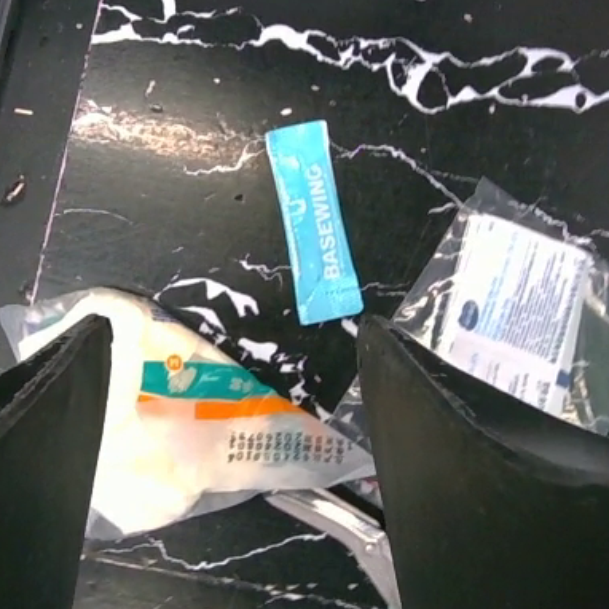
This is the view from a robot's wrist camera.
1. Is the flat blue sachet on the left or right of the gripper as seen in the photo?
right
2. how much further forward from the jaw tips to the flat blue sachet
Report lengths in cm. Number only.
8.2
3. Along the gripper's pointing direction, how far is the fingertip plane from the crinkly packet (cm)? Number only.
1.8
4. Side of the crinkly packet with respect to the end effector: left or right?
left
